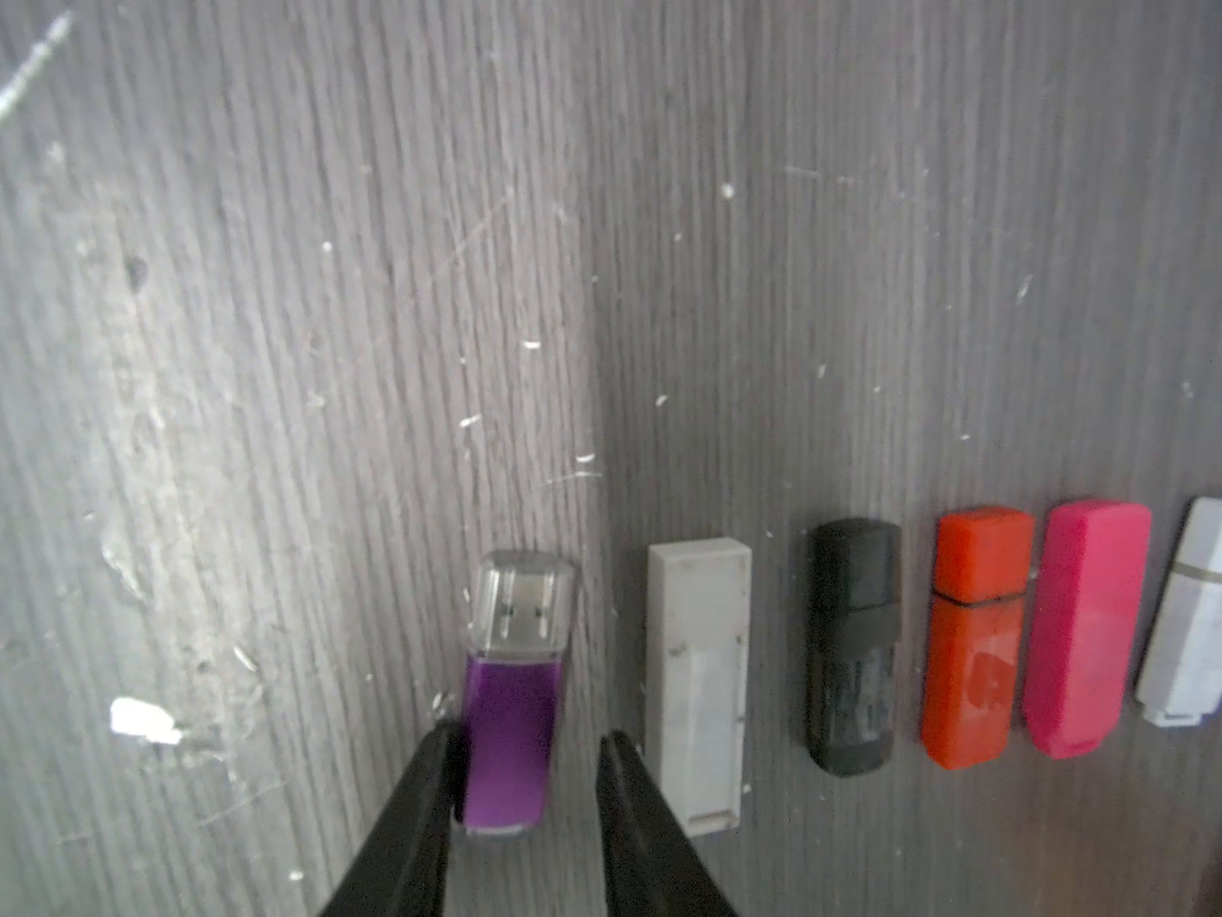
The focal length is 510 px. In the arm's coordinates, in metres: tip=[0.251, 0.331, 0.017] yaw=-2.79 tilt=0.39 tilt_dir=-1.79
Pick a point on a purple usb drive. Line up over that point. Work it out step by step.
Purple usb drive: at (513, 708)
Going straight down, the gripper lands at: (539, 756)
Gap right in the image ≈ -0.005 m
Gap up in the image ≈ 0.012 m
Image right, in the arm's axes = (cos(yaw), sin(yaw)) = (cos(-2.79), sin(-2.79)) = (-0.939, -0.344)
Image up, in the arm's axes = (-sin(yaw), cos(yaw)) = (0.344, -0.939)
Move = gap right · image right + gap up · image up = -0.005 · (-0.939, -0.344) + 0.012 · (0.344, -0.939) = (0.009, -0.010) m
Goal = tip + move = (0.251, 0.331) + (0.009, -0.010) = (0.260, 0.321) m
Distance to move = √(0.009² + (-0.010)²) = 0.013 m
Lined up before the move (within 0.02 m)? 0.013 < 0.02, so yes
